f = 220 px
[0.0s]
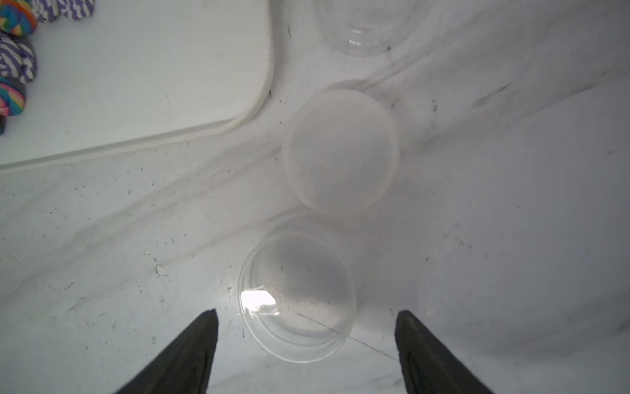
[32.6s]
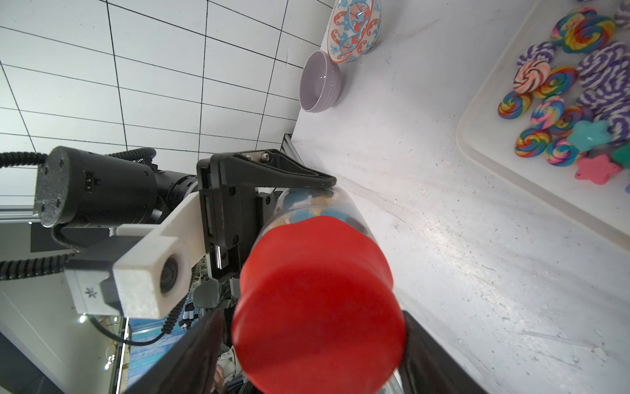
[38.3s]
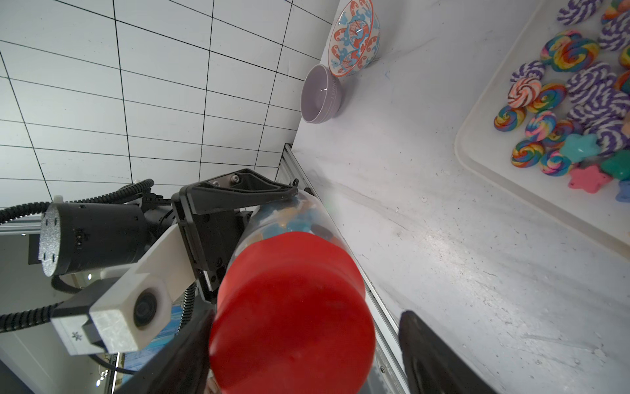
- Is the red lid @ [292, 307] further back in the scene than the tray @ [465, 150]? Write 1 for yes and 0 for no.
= 0
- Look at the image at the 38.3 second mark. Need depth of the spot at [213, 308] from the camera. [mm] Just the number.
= 224
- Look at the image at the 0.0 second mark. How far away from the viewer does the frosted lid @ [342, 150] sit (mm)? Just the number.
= 115
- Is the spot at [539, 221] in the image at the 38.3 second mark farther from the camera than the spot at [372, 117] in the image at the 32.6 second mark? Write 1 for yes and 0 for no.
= 0
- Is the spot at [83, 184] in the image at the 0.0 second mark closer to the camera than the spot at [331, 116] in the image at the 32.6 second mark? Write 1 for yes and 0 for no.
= 1
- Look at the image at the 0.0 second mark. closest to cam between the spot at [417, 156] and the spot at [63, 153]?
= spot at [417, 156]
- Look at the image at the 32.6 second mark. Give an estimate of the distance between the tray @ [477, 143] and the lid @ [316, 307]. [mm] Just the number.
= 287
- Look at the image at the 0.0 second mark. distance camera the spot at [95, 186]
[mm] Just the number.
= 157
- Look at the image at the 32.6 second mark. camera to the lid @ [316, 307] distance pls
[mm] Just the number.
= 74
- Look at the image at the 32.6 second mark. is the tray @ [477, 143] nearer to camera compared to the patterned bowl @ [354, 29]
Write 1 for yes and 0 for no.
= 1
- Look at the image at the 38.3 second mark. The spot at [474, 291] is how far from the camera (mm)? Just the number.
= 273
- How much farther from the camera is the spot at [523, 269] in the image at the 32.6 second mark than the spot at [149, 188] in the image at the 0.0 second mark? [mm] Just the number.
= 79
